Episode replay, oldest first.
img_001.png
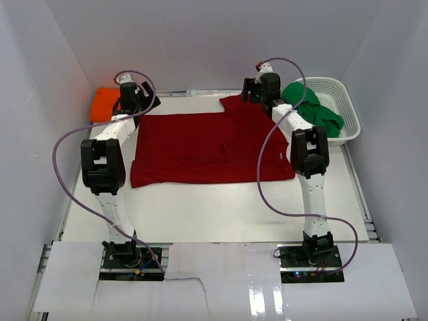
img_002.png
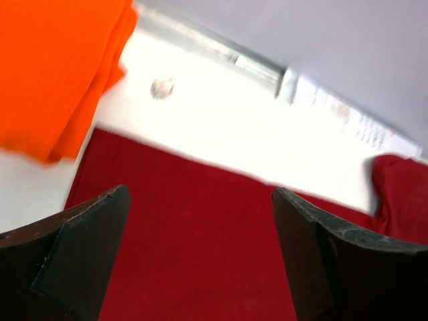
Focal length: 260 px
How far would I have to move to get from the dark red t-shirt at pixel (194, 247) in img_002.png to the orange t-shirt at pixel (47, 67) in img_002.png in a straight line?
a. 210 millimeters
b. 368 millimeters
a
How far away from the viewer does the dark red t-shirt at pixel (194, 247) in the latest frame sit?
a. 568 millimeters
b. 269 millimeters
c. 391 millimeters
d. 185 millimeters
b
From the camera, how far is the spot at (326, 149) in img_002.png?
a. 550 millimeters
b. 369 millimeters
b
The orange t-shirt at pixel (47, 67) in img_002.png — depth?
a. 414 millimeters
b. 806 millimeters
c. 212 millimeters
c
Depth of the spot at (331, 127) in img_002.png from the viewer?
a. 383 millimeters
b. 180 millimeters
a
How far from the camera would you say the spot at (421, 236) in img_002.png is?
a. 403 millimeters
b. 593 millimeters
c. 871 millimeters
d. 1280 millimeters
a
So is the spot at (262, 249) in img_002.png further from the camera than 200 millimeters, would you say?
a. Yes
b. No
a
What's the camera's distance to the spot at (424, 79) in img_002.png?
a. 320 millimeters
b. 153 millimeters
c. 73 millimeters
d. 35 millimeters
a
